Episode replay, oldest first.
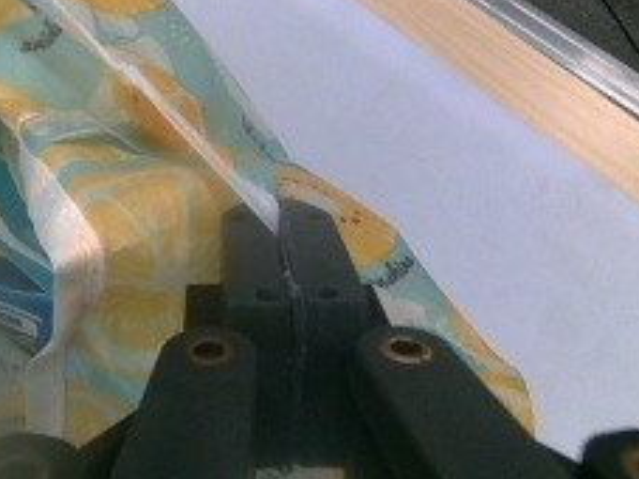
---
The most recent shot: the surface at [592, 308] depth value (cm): 39.5
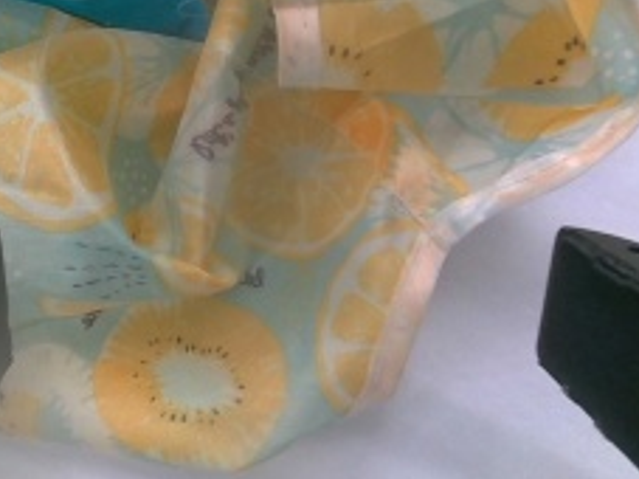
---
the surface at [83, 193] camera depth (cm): 11.1
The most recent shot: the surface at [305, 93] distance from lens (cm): 14.5
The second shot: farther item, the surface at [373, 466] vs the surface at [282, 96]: surface at [373, 466]
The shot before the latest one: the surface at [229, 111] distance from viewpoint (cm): 16.0
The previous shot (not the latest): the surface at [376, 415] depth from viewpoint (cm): 7.0
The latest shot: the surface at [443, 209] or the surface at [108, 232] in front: surface at [108, 232]
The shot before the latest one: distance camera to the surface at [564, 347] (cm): 38.6
